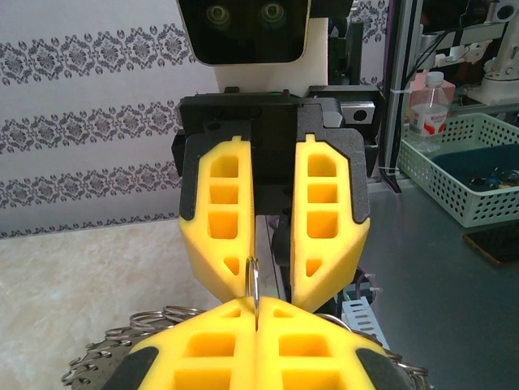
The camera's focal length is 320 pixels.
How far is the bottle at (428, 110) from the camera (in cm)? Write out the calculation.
Actual size ≈ 16.4 cm
Opposite edges: (421, 152), (436, 71)
Size in pixels = √((436 - 421)² + (152 - 71)²) = 82 px
Distance from the camera = focal length · actual size / size in pixels = 320 · 16.4 / 82 = 64.0 cm
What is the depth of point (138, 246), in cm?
63.3
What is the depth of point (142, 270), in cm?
57.7
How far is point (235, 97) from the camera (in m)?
0.144
